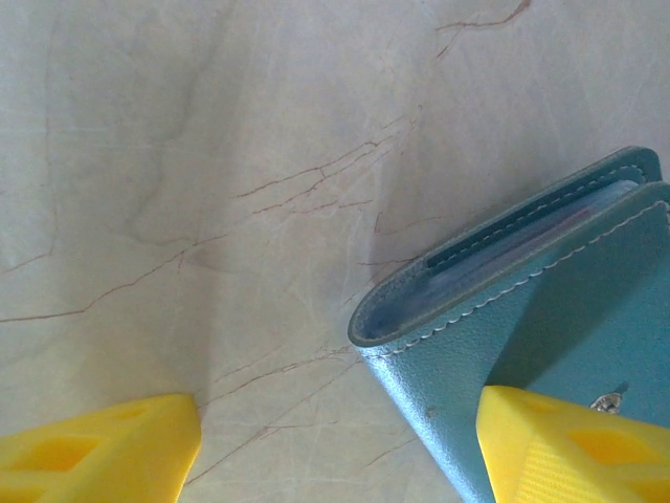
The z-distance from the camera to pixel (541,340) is 8.8 centimetres.
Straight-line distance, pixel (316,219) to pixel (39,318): 5.5 centimetres.
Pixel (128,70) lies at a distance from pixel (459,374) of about 8.5 centimetres.
